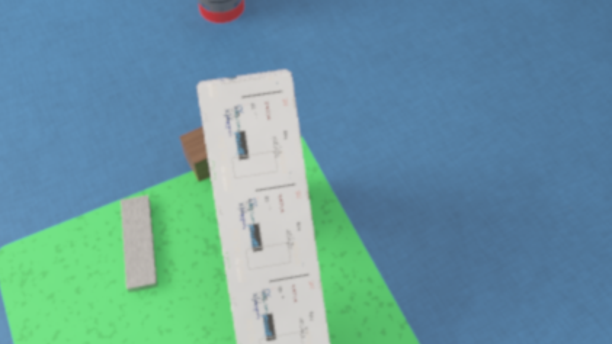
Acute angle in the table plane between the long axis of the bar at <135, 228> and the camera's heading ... 10 degrees
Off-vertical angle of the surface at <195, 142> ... 89 degrees
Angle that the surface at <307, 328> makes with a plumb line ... 48 degrees
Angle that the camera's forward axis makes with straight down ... 31 degrees
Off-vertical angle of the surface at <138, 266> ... 90 degrees
